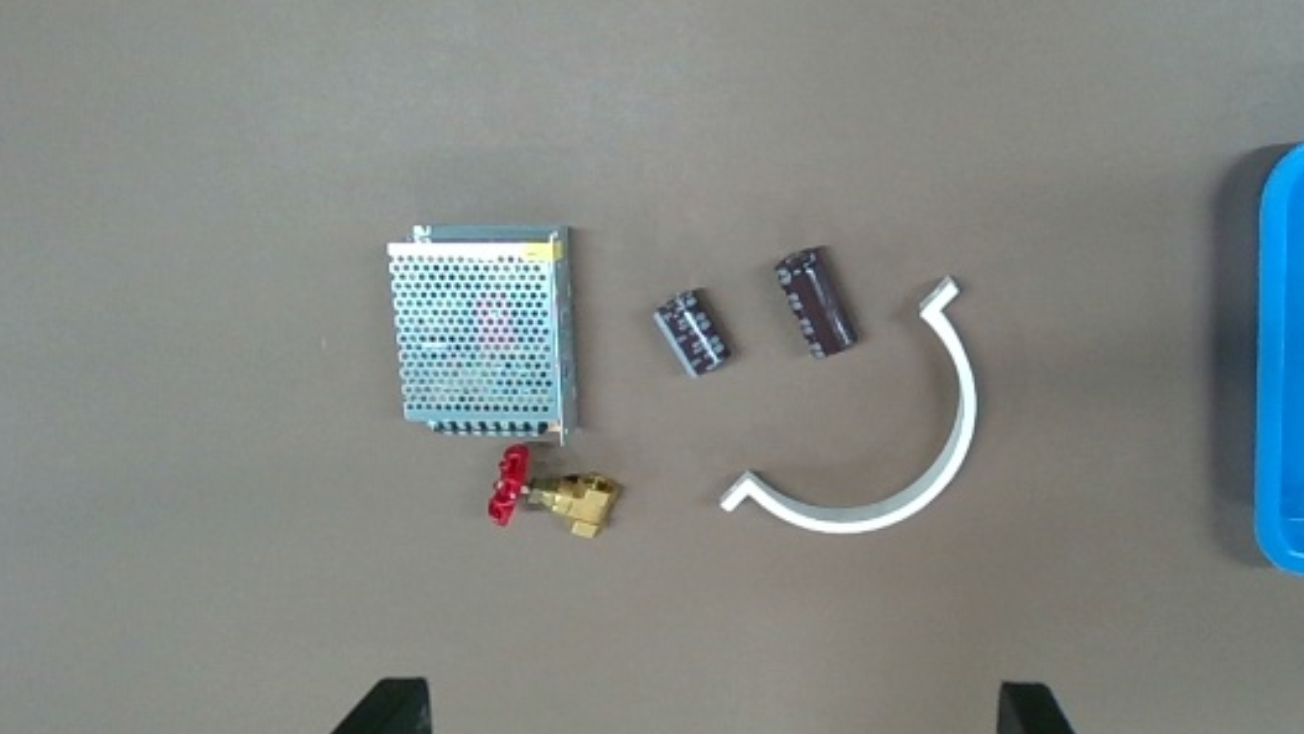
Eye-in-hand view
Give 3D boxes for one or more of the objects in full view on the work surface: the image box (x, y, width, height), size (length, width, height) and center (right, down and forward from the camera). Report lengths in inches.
black capacitor: [776, 248, 82, 109], [2.5, 1.2, 0.7], [3.9, -1.6, 22.6] in
white curved handle: [719, 278, 260, 255], [7.7, 3.7, 0.9], [5.6, 1.8, 23.0] in
brass valve: [528, 474, 92, 64], [2.1, 1.4, 0.9], [-1.9, 3.4, 24.9] in

